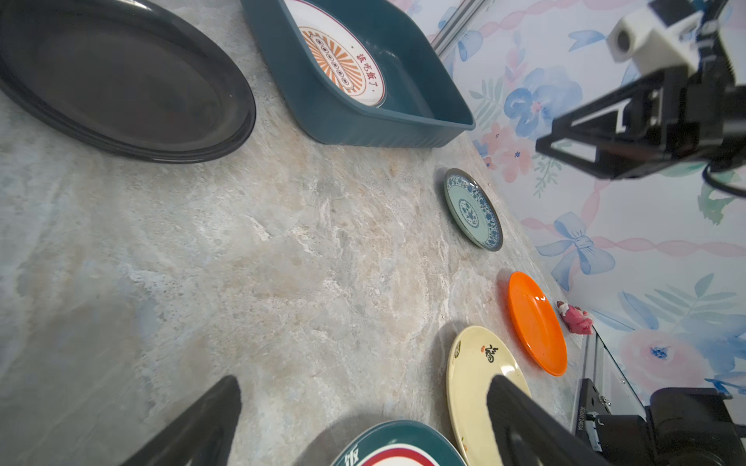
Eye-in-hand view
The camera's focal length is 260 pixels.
1. What left-right shift would put the TCP in line with the pale yellow plate near (x=480, y=358)? Give it in inches.
5.2 inches right
2. Sideways and up-down adjustment to point the claw at the black plate near (x=110, y=68)? Give it in inches.
7.4 inches left / 4.1 inches up
3. How far is the pale yellow plate near (x=480, y=358) beyond where the jaws currently end, along the gripper axis? Give it in inches.
about 5.9 inches
4. Do you need to move left to be aligned with the blue-green patterned plate near (x=470, y=206)? (yes/no)
no
